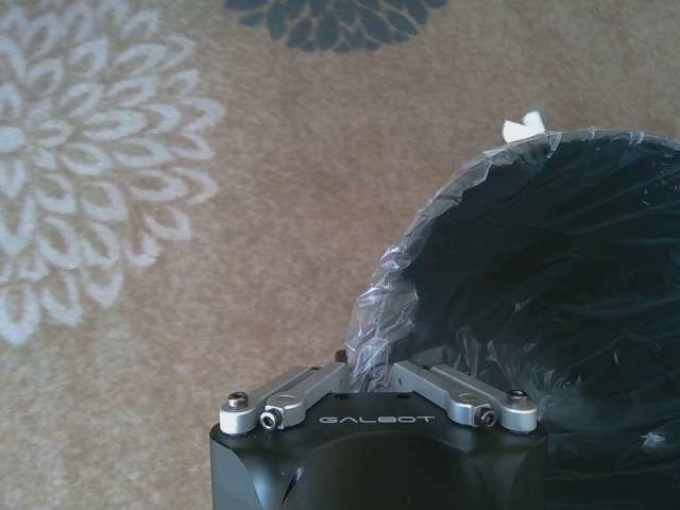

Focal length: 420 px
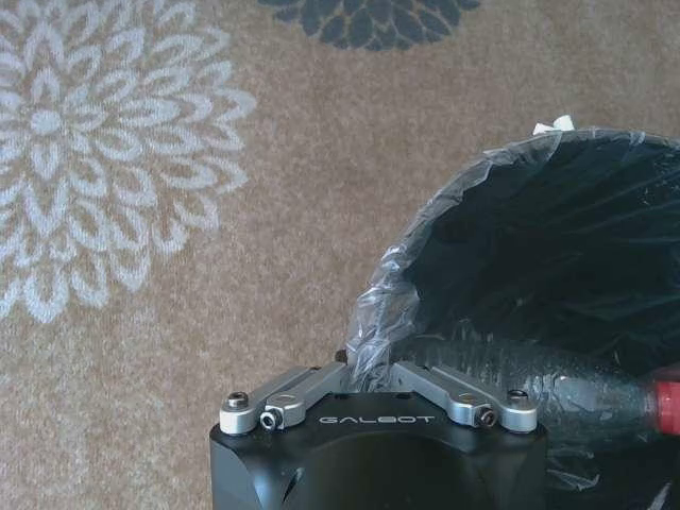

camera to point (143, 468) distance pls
389 millimetres
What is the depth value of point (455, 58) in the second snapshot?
549 millimetres
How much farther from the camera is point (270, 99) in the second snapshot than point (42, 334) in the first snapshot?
92 millimetres
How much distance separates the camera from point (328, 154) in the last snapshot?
493 millimetres
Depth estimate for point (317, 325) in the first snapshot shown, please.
447 millimetres
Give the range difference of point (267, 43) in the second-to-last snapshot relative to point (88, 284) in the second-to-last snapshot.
98 millimetres
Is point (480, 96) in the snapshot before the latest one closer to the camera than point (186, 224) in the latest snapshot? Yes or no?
No
